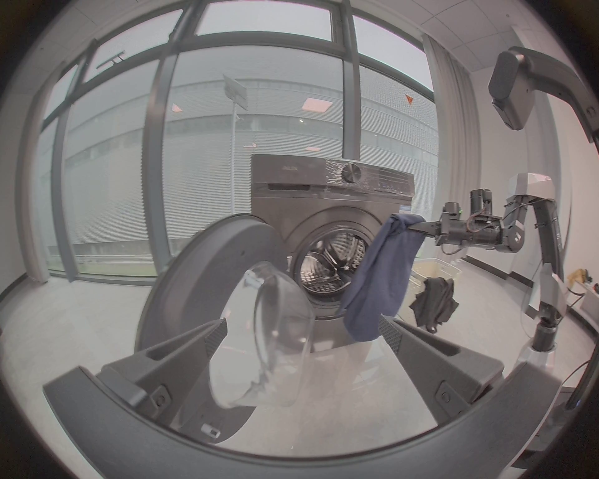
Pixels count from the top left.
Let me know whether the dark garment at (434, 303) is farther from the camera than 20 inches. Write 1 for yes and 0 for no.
1
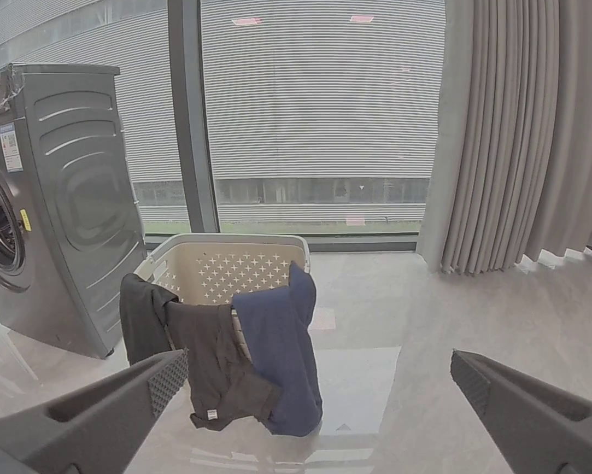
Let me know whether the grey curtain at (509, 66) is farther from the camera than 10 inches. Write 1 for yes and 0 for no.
1
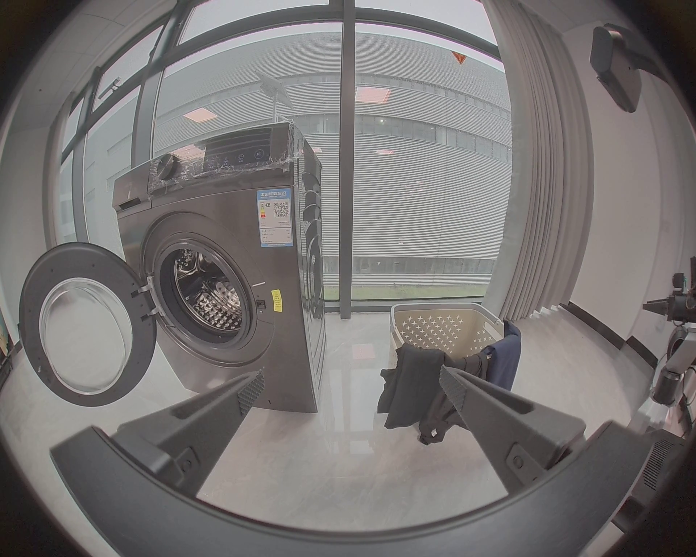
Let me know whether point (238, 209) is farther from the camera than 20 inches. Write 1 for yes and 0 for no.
0
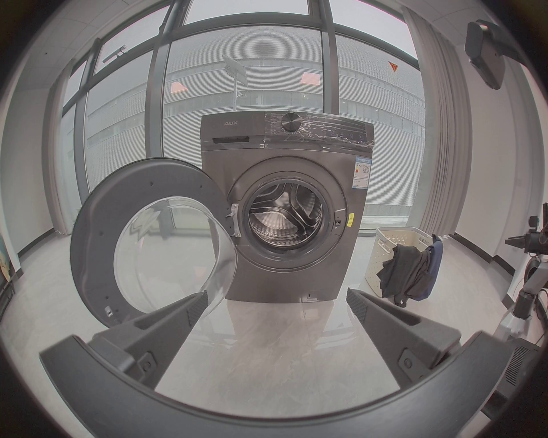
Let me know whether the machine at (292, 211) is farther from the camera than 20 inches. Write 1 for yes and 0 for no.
1
